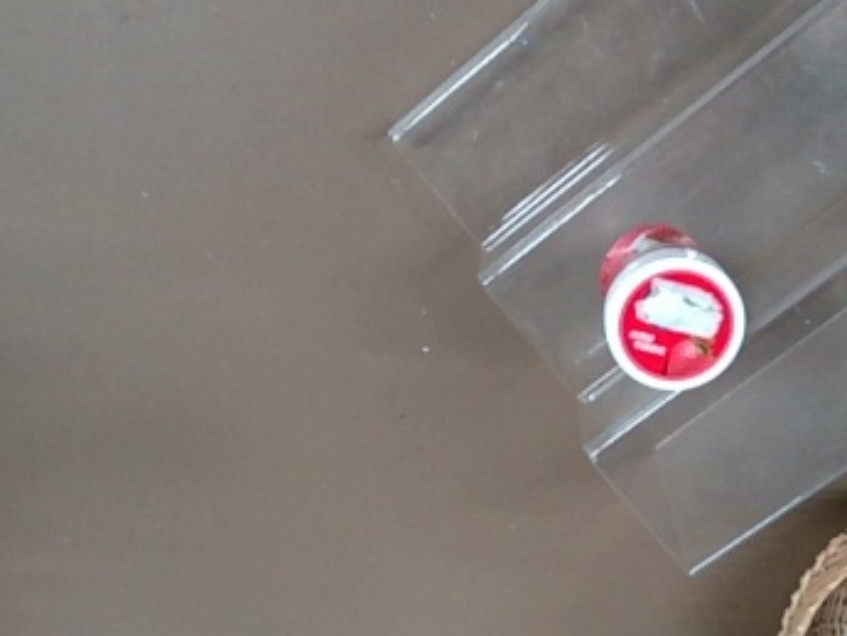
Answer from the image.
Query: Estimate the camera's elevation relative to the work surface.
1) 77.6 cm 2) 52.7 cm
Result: 2
